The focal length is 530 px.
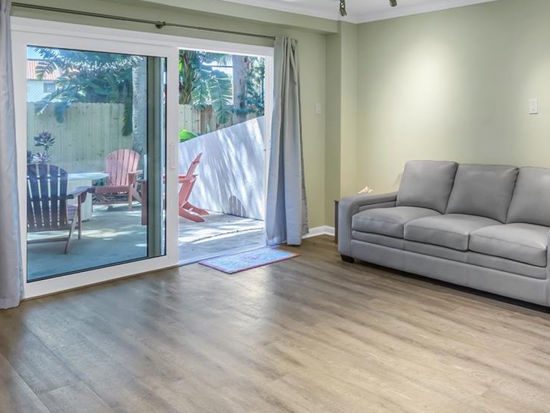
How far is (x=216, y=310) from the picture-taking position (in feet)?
13.9

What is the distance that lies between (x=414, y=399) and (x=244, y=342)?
4.10 ft

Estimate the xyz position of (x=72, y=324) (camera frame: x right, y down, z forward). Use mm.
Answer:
(-1319, 771, 4167)

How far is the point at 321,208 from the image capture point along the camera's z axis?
6444 millimetres

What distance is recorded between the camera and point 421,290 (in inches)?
173

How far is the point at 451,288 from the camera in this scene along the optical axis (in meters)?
4.39

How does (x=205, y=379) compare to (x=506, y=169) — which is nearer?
(x=205, y=379)

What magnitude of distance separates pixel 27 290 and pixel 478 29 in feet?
14.6

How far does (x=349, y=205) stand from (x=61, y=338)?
258 cm

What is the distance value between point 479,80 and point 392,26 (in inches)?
51.9

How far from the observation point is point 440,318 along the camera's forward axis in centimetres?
375

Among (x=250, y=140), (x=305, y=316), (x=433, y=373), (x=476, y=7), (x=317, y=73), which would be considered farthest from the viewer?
(x=250, y=140)

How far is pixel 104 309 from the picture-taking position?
14.5ft

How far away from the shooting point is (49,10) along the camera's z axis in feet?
15.1

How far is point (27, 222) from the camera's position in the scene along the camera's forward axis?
4.82 metres

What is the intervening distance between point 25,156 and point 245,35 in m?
2.34

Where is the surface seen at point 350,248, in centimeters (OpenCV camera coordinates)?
(75, 39, 518)

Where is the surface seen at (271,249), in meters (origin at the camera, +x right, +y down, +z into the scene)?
(0.01, 0.44, 5.95)

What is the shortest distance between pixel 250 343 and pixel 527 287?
77.2 inches

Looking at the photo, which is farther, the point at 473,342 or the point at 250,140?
the point at 250,140

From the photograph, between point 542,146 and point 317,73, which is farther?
point 317,73

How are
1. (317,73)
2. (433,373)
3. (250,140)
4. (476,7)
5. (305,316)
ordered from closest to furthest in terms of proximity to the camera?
(433,373) < (305,316) < (476,7) < (317,73) < (250,140)

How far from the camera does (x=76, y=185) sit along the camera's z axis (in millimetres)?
5018
